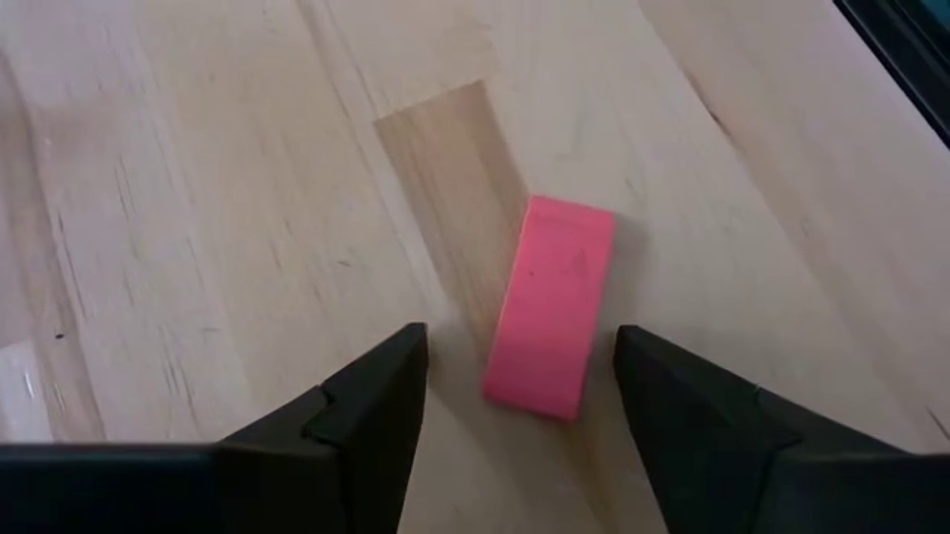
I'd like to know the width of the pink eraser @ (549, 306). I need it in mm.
Approximately 21 mm.
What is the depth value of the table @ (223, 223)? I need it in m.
Maybe 0.114 m.
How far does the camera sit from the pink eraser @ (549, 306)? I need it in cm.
About 10.5 cm.
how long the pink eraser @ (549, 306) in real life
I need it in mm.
Probably 48 mm.
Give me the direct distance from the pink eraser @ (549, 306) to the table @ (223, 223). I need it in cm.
Somewhere around 7.9 cm.
